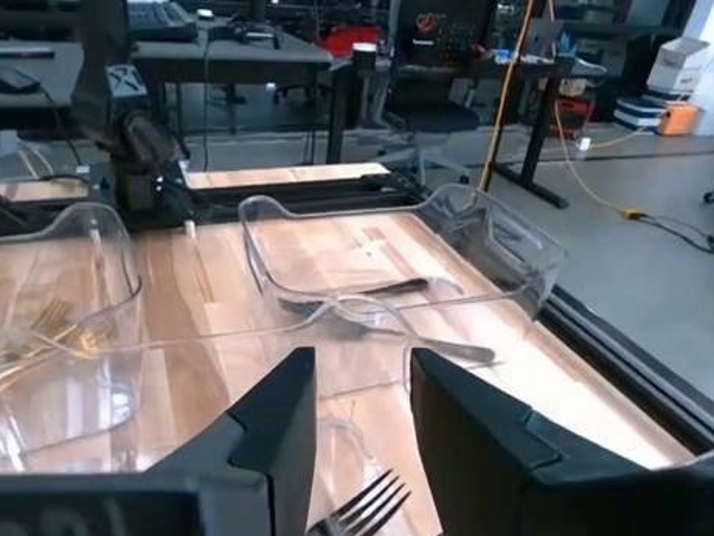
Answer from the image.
How far is it from the fingertips to the dark fork near <339, 535>? -> 232 mm
